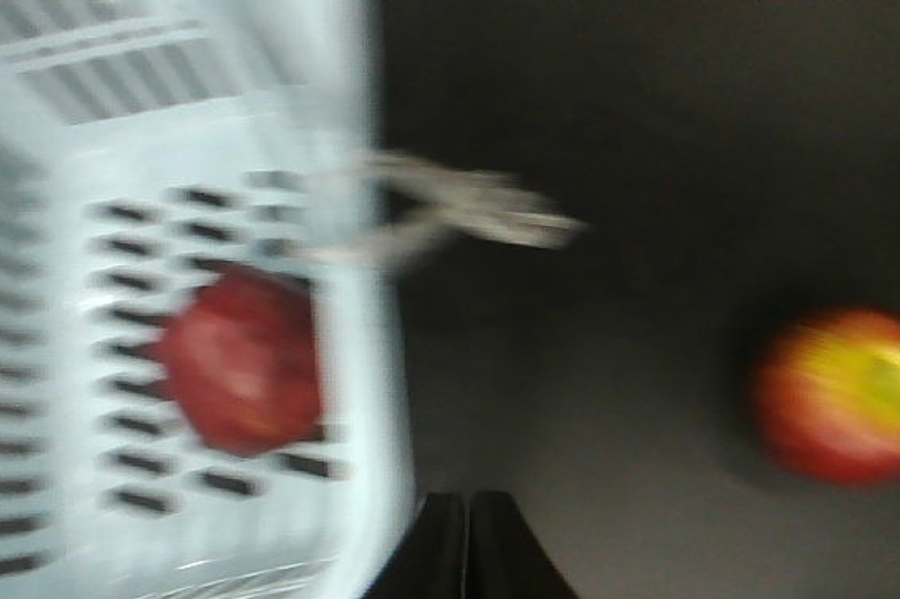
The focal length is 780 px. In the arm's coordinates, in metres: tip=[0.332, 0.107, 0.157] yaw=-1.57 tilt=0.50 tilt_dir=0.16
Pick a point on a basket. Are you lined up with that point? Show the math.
Basket: at (147, 141)
Spot straight below the gripper: (503, 486)
Offset right in the picture ≈ -0.188 m
Offset up in the picture ≈ 0.174 m
Picture right, in the arm's axes = (cos(yaw), sin(yaw)) = (cos(-1.57), sin(-1.57)) = (0.001, -1.000)
Picture up, in the arm's axes = (-sin(yaw), cos(yaw)) = (1.000, 0.001)
Move = offset right * picture right + offset up * picture up = -0.188 * (0.001, -1.000) + 0.174 * (1.000, 0.001) = (0.174, 0.188) m
Target = tip + move = (0.332, 0.107) + (0.174, 0.188) = (0.506, 0.295) m
Length of the move = sqrt(0.174^2 + 0.188^2) = 0.256 m
Lined up (within 0.02 m)? 0.256 >= 0.02, so no
